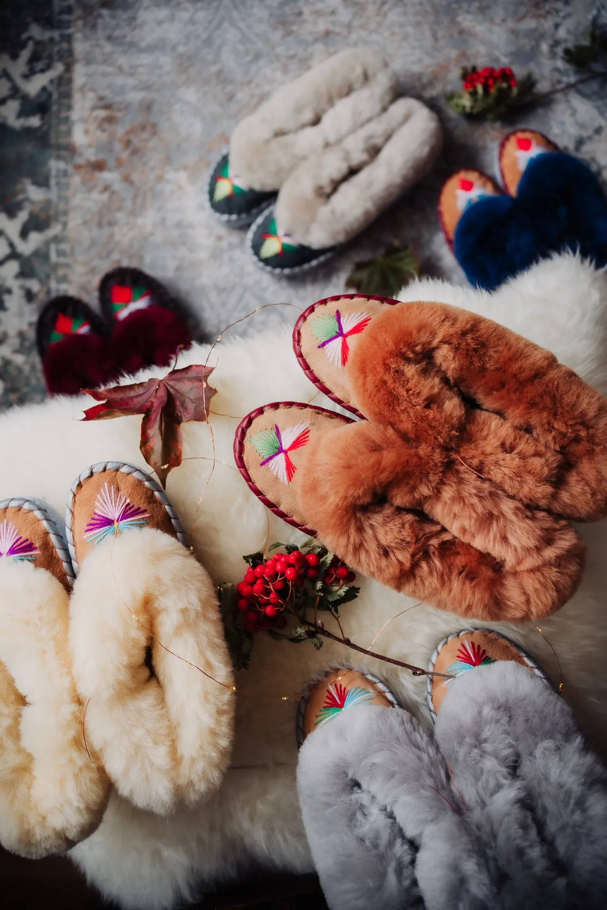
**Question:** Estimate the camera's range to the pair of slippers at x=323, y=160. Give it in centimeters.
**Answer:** Roughly 70.4 centimeters.

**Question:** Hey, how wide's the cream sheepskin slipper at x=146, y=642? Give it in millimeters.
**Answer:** Roughly 110 millimeters.

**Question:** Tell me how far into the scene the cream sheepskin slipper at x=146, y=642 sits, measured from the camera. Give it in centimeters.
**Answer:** Roughly 50.4 centimeters.

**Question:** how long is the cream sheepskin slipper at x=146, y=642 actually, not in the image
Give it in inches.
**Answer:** Roughly 9.9 inches.

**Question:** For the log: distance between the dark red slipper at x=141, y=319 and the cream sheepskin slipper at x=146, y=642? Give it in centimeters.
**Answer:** Roughly 35.1 centimeters.

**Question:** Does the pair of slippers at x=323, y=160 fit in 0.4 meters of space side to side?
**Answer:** Yes.

